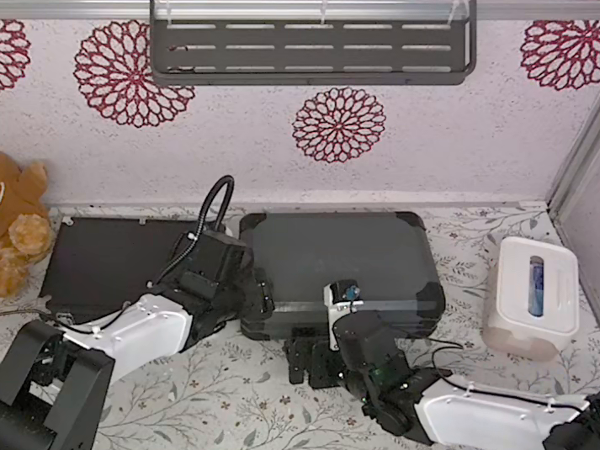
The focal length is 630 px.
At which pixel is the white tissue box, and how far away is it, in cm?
(535, 308), 100.2 cm
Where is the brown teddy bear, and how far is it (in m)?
(10, 228), 1.006 m
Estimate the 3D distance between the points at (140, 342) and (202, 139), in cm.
62.3
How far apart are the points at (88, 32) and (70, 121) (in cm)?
18.6
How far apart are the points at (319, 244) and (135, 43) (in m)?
0.446
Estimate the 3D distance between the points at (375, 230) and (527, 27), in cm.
39.8
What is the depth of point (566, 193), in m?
1.229
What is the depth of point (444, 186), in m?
1.266
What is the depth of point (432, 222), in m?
1.223
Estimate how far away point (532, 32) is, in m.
1.006
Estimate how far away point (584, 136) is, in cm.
113.9
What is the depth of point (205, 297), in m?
0.783
